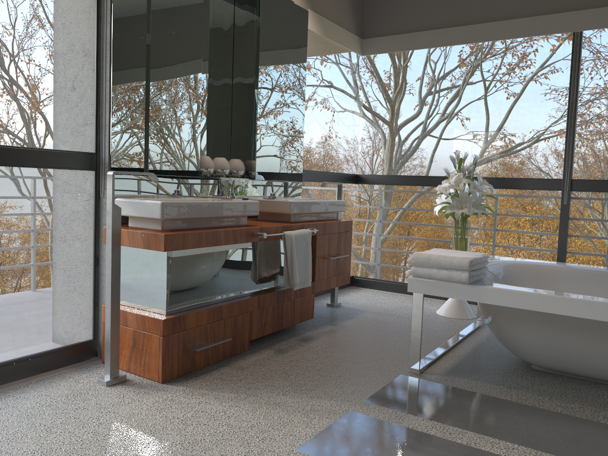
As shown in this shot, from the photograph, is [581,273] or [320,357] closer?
[320,357]

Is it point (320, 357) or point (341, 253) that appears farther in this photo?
point (341, 253)

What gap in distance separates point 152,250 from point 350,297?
7.75ft

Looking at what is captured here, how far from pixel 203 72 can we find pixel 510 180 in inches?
101

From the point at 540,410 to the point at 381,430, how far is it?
78 cm

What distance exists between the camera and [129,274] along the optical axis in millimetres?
2667

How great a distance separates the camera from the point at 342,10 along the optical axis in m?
4.56

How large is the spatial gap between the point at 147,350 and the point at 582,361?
2.14 metres

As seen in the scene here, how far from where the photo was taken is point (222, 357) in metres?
2.82

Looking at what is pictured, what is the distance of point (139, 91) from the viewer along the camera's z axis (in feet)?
9.23

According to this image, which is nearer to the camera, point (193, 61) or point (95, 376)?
point (95, 376)

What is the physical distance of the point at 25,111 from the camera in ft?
61.3

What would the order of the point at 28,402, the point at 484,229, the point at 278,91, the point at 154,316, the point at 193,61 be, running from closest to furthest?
the point at 28,402 < the point at 154,316 < the point at 193,61 < the point at 278,91 < the point at 484,229

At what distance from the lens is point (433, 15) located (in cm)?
453

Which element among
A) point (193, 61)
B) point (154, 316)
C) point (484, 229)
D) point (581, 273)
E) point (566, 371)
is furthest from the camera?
point (484, 229)

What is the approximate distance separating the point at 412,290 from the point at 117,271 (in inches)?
57.8

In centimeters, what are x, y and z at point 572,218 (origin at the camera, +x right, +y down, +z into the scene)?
(357, -5, 701)

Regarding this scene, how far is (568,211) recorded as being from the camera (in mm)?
4031

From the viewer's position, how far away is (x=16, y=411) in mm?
2126

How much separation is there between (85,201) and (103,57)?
4.02 metres

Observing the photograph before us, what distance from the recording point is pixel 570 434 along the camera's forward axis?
2.11 m

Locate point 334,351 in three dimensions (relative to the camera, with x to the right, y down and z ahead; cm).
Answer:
(18, 75, 305)

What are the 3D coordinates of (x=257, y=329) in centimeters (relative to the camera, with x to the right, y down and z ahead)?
(-27, 62, 307)
